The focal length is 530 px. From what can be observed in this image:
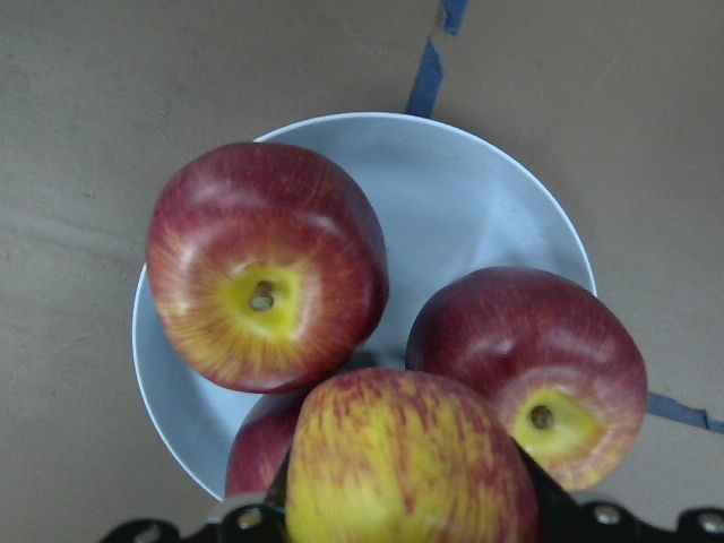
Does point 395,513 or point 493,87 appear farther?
point 493,87

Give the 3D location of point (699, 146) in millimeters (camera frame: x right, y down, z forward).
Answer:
(135, -51, 211)

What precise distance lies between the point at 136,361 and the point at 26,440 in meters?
0.083

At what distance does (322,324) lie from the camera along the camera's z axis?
0.152m

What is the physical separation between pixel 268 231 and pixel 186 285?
0.028 meters

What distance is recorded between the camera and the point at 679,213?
218mm

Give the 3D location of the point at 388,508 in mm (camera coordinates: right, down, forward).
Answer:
(5, 45, 101)

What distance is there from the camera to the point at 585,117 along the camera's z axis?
0.206 meters

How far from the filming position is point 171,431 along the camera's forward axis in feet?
0.709

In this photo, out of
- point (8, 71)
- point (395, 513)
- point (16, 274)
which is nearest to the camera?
point (395, 513)

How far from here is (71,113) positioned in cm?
19.9

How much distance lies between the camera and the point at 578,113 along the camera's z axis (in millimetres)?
206

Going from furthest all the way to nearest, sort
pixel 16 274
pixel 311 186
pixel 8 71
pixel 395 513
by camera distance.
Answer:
pixel 16 274, pixel 8 71, pixel 311 186, pixel 395 513

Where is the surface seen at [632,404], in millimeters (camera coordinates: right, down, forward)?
(83, 41, 162)

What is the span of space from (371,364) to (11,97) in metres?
0.175

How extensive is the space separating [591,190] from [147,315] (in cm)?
18.4

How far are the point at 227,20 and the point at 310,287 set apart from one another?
0.112 metres

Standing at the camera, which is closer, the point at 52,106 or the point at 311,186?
the point at 311,186

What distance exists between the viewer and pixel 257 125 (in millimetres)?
203

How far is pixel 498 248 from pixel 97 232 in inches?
6.41

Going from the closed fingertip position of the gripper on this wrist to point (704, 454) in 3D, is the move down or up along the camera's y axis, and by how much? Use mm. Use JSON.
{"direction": "down", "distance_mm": 30}

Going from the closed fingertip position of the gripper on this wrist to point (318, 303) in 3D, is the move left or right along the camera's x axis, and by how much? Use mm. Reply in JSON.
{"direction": "left", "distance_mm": 25}

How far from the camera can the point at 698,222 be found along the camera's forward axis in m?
0.219

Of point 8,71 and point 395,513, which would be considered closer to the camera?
point 395,513

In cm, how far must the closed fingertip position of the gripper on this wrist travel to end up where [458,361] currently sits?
3.5

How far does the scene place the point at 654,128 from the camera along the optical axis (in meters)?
0.208

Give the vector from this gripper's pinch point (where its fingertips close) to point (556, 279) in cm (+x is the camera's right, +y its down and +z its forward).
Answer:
(5.2, -5.6, 1.4)
